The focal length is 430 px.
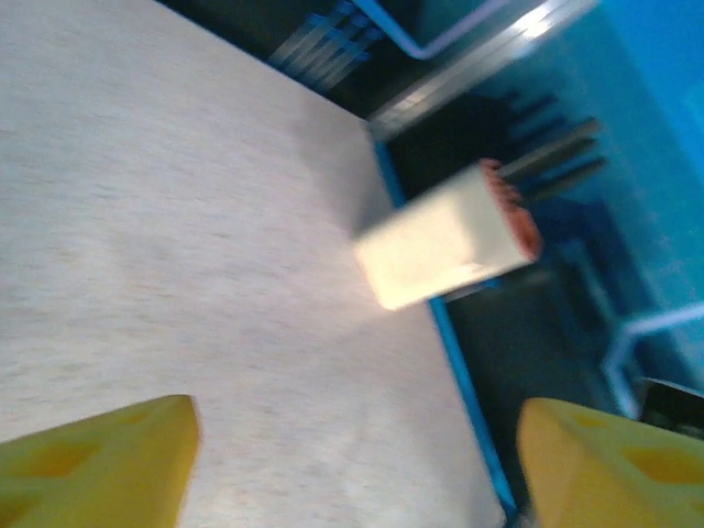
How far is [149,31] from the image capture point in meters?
0.44

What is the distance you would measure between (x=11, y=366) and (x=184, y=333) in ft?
0.37

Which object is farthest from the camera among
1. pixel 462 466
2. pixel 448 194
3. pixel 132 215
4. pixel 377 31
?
pixel 377 31

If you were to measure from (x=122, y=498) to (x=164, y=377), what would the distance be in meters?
0.27

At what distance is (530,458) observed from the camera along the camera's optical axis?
0.09 metres

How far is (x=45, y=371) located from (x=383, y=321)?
0.40 metres

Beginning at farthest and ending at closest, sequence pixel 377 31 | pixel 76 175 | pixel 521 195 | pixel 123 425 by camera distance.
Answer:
pixel 377 31 → pixel 521 195 → pixel 76 175 → pixel 123 425

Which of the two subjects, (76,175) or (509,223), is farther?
(509,223)

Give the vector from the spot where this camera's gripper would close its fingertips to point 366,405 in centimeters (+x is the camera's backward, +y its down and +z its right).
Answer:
(-38.7, 12.5, 1.5)

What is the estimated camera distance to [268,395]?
0.38 m

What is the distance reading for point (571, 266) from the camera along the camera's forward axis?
0.66m

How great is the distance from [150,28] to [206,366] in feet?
1.18

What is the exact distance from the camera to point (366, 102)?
79.5 cm

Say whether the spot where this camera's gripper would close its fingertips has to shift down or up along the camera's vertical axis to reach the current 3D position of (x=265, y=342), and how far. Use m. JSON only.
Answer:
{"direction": "down", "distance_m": 0.040}

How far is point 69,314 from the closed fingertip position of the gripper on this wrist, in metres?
0.26

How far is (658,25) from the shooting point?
2.006 feet

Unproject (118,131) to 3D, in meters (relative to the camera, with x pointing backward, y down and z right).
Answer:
(-0.361, -0.112, -0.199)

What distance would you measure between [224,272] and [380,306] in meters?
0.26

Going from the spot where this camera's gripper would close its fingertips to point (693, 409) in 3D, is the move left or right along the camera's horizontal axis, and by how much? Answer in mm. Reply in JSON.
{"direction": "right", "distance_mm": 181}

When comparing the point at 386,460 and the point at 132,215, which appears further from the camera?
the point at 386,460

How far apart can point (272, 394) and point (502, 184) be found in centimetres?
36.6

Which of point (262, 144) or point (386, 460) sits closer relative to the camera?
point (386, 460)

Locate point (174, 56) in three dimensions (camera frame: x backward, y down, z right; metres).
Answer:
(-0.456, -0.222, -0.191)

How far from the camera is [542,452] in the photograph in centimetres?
8.3

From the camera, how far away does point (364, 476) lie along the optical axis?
43.2cm

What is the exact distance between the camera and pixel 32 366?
248mm

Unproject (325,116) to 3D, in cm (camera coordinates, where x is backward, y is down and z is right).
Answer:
(-69.0, -23.8, -4.3)
